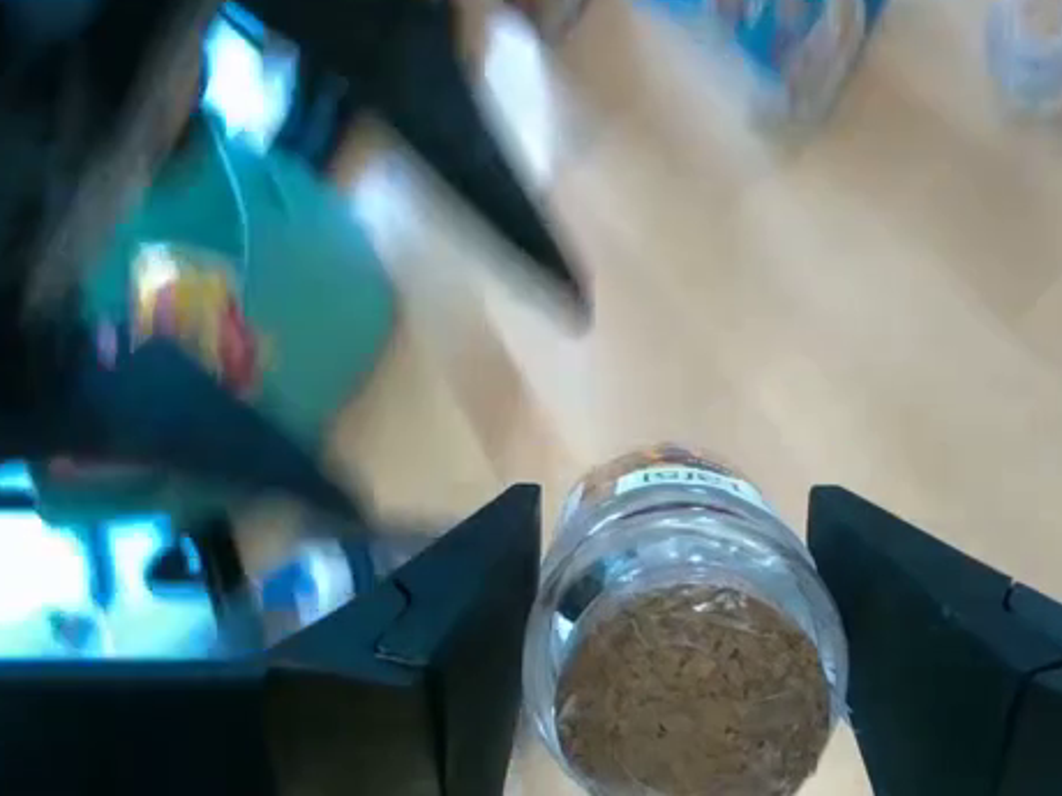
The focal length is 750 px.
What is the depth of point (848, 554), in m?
0.088
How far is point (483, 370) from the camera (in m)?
0.448
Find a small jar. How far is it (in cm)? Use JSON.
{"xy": [675, 552], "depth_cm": 7.9}
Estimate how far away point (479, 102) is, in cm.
12.7
